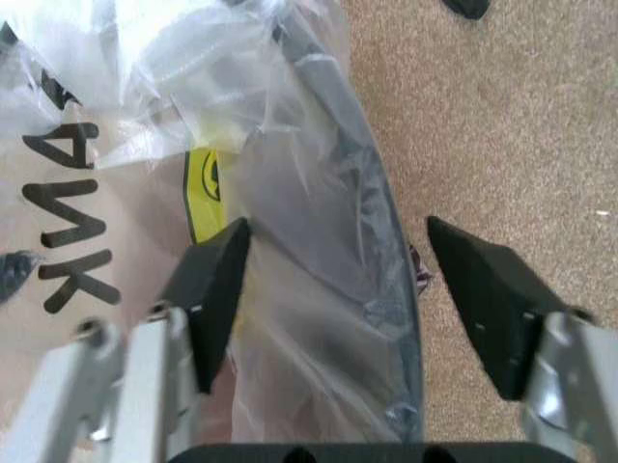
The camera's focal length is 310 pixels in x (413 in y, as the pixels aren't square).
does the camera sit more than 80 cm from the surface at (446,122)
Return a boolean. False
